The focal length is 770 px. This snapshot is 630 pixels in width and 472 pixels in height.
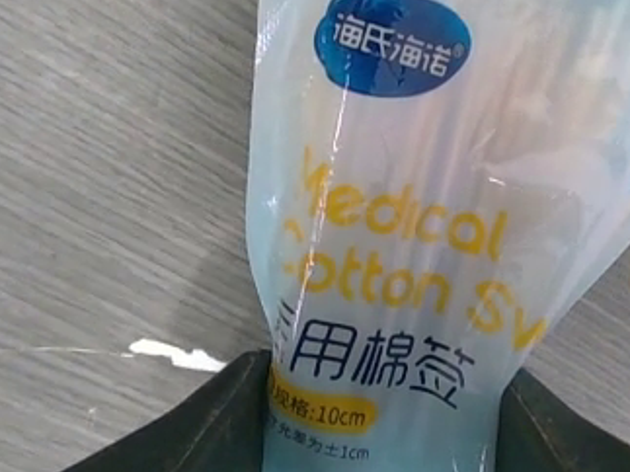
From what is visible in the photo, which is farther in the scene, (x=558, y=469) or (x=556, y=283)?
(x=556, y=283)

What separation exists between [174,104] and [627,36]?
9.5 centimetres

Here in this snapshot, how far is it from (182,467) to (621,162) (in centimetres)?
7.6

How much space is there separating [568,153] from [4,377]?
152 mm

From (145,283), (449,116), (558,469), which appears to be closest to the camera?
(558,469)

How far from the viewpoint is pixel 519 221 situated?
0.114 meters

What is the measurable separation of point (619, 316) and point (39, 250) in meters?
0.145

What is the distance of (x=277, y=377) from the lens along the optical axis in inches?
4.89

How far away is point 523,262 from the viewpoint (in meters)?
0.115

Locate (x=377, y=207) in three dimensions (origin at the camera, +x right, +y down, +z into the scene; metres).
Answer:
(0.010, -0.004, 0.115)

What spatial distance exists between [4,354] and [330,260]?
114 millimetres

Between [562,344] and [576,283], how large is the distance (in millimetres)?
89

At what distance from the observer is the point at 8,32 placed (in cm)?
16.1

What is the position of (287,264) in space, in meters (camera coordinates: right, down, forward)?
(-0.004, 0.005, 0.121)

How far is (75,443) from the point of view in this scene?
20.9 centimetres

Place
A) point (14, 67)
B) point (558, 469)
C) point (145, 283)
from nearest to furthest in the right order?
1. point (558, 469)
2. point (14, 67)
3. point (145, 283)

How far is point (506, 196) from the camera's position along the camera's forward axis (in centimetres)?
11.4

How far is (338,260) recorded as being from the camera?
117 millimetres

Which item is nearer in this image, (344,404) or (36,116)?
(344,404)

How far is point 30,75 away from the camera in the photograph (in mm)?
164

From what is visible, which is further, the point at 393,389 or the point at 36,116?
the point at 36,116

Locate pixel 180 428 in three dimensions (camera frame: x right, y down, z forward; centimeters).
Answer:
(-1.8, 2.6, 10.4)

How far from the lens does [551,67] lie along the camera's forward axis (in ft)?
0.361
